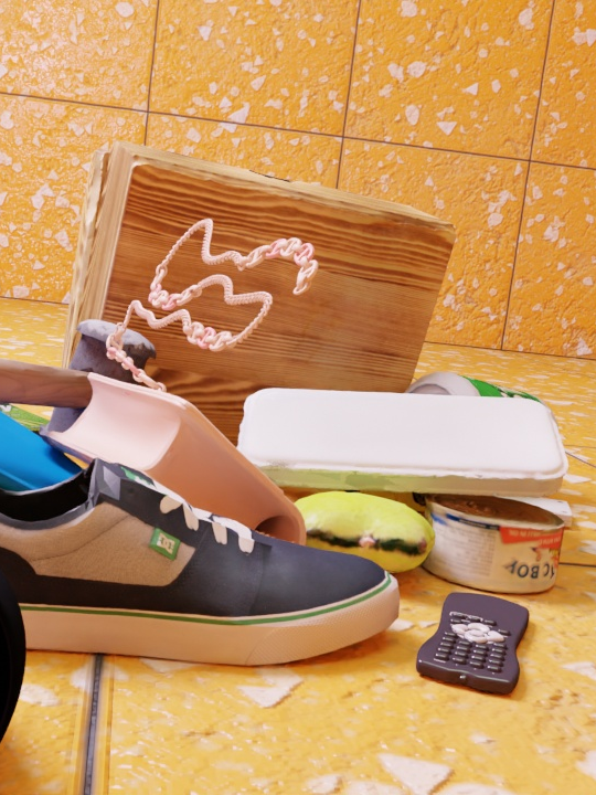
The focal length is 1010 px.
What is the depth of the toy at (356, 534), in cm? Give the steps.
Edge pixels: (295, 504), (431, 549)
Actual span ≈ 8.8 cm
Apparent span = √((431 − 295)² + (549 − 504)²) = 143 px
Distance from the camera = focal length × actual span / apparent span = 1010 × 8.8 / 143 = 62.2 cm
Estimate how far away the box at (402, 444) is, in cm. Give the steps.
Edge pixels: (237, 435), (563, 448)
Actual span ≈ 22.5 cm
Apparent span = √((563 − 237)² + (448 − 435)²) = 326 px
Distance from the camera = focal length × actual span / apparent span = 1010 × 22.5 / 326 = 69.7 cm
